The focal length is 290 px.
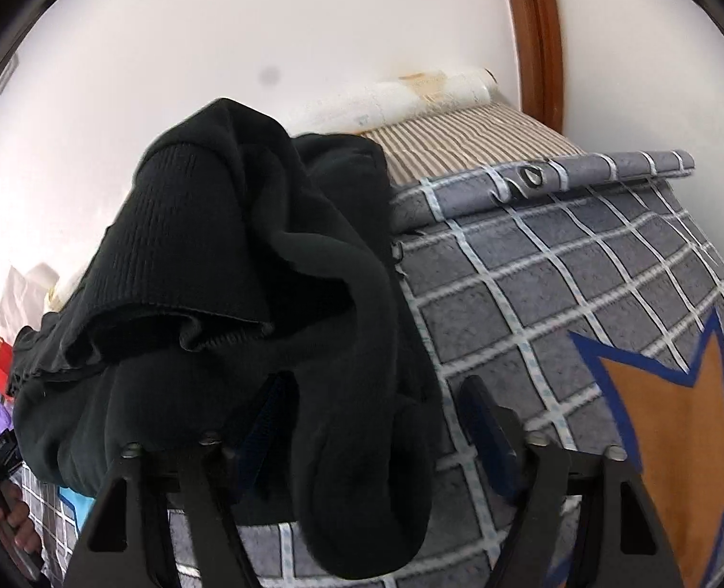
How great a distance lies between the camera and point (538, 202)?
0.159 m

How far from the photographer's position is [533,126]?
247mm

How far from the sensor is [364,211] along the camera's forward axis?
0.506 ft

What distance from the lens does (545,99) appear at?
309 mm

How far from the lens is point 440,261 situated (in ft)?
0.491

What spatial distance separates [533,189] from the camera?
0.150 meters

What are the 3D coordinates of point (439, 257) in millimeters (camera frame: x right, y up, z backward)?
(41, 19, -152)

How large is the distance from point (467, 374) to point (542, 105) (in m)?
0.460

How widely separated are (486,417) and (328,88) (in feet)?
1.294

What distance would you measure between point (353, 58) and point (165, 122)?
0.879 ft

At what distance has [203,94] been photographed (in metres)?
0.278

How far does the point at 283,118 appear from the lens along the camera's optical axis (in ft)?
0.983

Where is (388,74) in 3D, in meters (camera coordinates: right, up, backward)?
(0.033, 0.291, -0.309)

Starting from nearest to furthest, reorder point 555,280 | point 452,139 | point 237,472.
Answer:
point 237,472, point 555,280, point 452,139

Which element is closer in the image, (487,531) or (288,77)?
(487,531)

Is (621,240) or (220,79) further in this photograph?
(220,79)

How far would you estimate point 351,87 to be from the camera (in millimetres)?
315

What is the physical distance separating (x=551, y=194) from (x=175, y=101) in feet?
1.439

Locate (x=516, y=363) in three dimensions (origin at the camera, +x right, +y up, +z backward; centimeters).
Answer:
(6.2, -2.8, -10.4)

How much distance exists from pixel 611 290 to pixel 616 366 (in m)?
0.041

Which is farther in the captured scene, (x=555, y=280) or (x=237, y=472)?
(x=555, y=280)

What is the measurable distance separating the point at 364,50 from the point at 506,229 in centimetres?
31.4

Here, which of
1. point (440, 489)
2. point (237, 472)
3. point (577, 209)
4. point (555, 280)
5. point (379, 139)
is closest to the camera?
point (237, 472)
